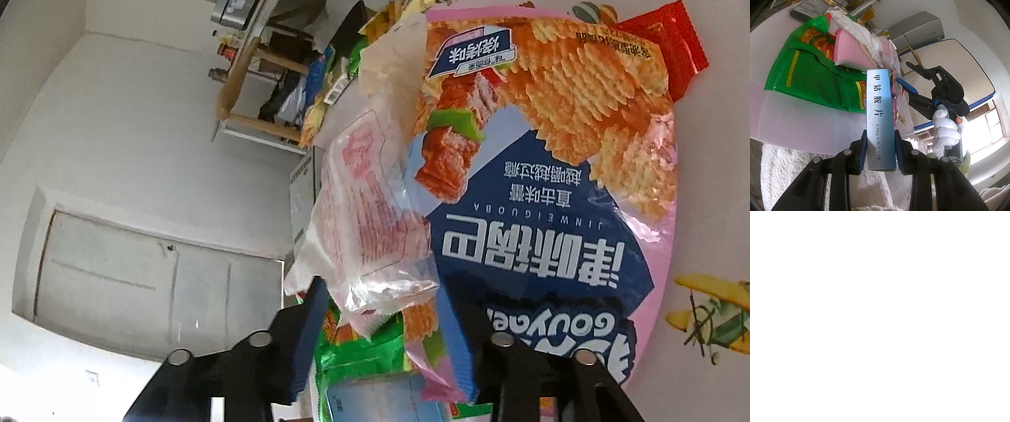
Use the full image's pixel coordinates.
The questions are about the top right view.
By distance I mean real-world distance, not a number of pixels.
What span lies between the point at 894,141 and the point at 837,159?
0.064 metres

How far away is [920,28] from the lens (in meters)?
1.455

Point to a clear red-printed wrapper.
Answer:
(889, 52)

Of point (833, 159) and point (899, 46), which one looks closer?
point (833, 159)

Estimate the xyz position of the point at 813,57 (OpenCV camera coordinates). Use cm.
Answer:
(-10.3, -7.6, 12.1)

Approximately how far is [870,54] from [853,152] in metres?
0.185

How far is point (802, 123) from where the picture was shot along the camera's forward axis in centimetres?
9.5

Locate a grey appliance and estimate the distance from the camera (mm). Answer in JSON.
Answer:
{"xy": [920, 27], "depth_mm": 1441}

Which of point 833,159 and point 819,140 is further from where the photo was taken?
point 819,140

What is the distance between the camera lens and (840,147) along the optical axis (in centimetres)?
12.7

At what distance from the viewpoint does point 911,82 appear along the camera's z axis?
1653mm

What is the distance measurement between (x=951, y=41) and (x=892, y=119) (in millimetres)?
2530

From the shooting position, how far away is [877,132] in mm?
112

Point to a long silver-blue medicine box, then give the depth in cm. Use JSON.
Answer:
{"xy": [878, 113], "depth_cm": 12.0}

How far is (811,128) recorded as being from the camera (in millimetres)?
103

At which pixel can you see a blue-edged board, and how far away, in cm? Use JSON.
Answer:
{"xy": [953, 63], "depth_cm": 135.2}

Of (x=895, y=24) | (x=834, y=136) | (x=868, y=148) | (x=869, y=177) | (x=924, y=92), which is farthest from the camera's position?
(x=895, y=24)

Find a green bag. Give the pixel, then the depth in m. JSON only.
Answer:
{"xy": [813, 76], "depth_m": 0.115}

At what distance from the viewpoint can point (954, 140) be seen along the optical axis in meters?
0.139

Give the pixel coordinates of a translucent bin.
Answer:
[796, 116]

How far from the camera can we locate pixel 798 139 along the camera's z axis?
8.2 cm

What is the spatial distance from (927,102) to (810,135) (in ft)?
0.779

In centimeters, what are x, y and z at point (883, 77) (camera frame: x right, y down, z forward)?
(0.4, -3.9, 13.8)
